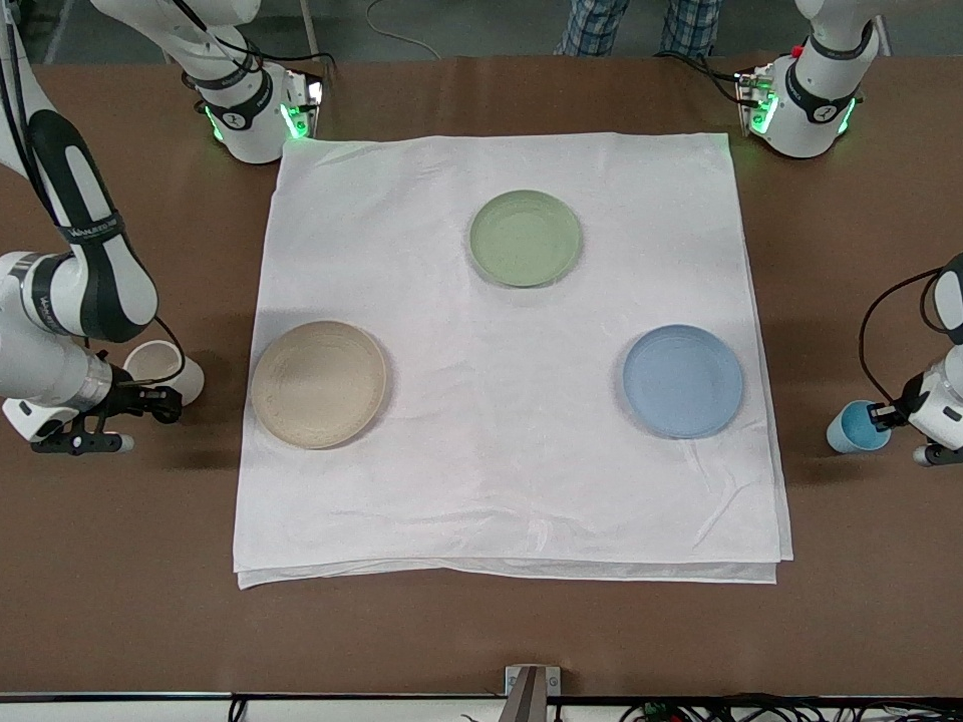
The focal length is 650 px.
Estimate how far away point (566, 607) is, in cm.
99.7
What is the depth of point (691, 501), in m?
1.037
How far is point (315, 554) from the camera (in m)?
1.016
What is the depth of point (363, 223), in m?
1.231
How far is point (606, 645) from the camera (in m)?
0.978
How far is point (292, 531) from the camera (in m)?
1.031
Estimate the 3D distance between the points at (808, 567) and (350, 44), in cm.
235.8
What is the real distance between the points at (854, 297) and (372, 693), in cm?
104.6
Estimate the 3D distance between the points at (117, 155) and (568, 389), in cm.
103.3
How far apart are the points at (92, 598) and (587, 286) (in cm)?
95.4
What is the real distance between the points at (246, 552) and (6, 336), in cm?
46.9
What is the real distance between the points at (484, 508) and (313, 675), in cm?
35.0
